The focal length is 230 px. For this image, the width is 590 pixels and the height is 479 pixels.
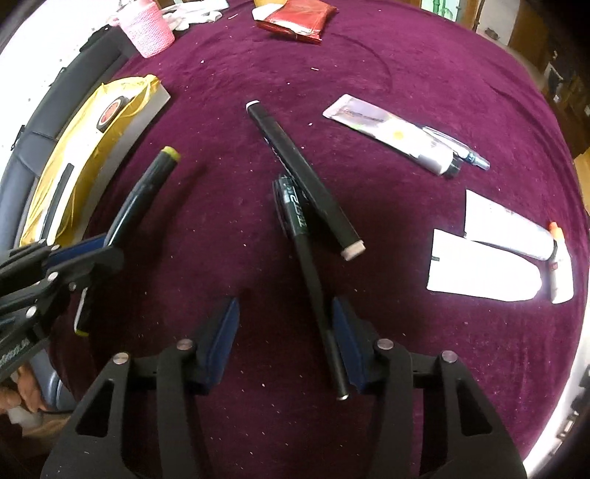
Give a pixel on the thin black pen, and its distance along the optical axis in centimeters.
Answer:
[312, 265], 12.8 centimeters

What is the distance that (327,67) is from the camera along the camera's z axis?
0.593 ft

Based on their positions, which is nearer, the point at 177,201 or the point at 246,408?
the point at 246,408

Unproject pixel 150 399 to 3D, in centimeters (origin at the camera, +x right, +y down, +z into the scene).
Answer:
(-10.8, 12.8, 12.8)

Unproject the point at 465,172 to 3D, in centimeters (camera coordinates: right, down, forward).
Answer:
(14.3, -5.4, 13.0)

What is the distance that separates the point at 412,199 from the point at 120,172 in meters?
0.275

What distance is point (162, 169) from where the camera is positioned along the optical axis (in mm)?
122

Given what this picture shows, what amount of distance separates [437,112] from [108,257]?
11.05 inches

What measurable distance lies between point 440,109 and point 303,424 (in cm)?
27.6

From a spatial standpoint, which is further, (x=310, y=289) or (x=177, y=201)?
(x=177, y=201)

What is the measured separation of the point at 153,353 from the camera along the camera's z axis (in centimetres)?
13.8

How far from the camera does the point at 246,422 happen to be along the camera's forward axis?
0.115 m

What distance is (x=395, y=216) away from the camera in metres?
0.133

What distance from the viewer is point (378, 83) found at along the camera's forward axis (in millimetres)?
165

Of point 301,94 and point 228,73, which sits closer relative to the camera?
point 301,94

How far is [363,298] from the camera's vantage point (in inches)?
4.90

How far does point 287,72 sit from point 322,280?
0.206m

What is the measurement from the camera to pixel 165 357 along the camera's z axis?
65 millimetres
